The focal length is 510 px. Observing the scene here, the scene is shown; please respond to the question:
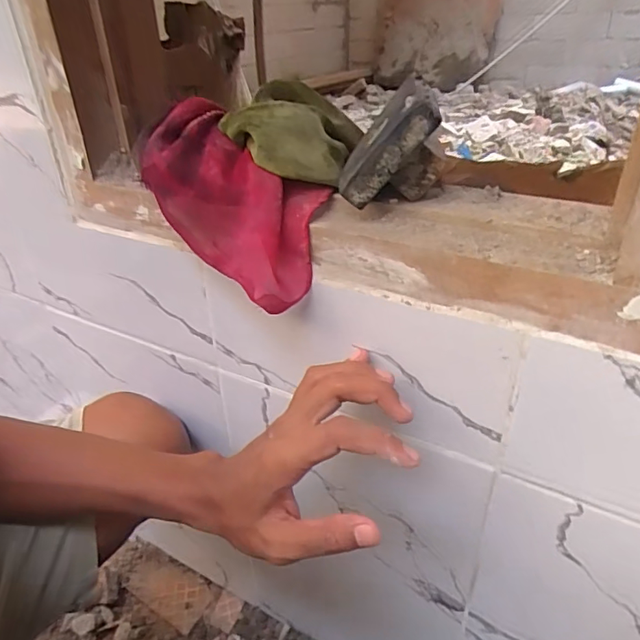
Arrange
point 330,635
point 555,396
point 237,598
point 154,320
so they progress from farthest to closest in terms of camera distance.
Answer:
1. point 237,598
2. point 330,635
3. point 154,320
4. point 555,396

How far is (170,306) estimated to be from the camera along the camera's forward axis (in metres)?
0.477

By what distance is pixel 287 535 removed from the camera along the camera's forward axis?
0.322 meters

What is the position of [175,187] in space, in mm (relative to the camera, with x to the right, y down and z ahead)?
(-111, -102, 395)

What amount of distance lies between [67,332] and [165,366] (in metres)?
0.166

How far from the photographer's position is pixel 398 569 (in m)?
0.477

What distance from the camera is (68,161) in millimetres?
460

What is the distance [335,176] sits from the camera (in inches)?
14.53

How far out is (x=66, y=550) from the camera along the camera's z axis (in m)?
0.436

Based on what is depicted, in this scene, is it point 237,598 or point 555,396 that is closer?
point 555,396

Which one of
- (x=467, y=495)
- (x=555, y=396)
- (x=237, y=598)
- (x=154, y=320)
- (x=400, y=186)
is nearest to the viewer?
(x=555, y=396)

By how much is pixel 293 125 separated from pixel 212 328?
0.622ft

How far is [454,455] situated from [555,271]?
161 mm

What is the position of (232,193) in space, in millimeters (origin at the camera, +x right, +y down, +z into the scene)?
(-64, -93, 379)

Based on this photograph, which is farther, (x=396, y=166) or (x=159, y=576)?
(x=159, y=576)

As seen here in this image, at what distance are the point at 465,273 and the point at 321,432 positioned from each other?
0.421 ft

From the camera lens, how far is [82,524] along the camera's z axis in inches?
17.37

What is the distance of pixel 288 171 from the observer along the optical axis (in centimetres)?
36.0

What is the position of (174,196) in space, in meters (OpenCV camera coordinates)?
(-0.112, -0.095, 0.397)

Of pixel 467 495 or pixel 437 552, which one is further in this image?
pixel 437 552

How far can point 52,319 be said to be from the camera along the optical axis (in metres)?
0.617

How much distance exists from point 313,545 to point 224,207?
0.797ft

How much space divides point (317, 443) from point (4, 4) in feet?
1.401
